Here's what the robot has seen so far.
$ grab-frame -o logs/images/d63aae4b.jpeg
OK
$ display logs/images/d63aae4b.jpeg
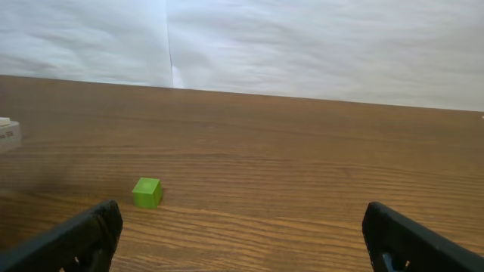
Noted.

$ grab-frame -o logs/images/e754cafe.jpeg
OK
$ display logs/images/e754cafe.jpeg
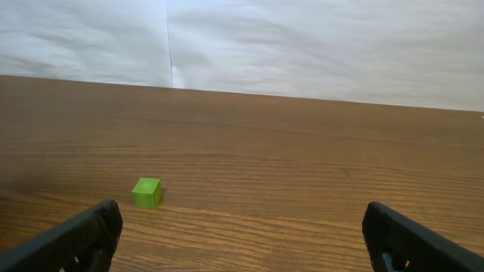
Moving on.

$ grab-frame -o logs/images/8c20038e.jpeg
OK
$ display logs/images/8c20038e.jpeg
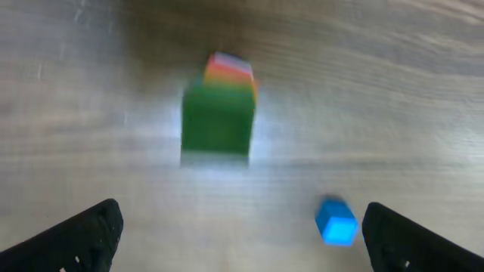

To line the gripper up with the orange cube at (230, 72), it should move 0.3 inches to the left and 1.6 inches up.
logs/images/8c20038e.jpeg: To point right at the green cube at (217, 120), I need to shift 0.5 inches to the left and 1.1 inches up.
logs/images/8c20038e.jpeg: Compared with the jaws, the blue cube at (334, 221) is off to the right.
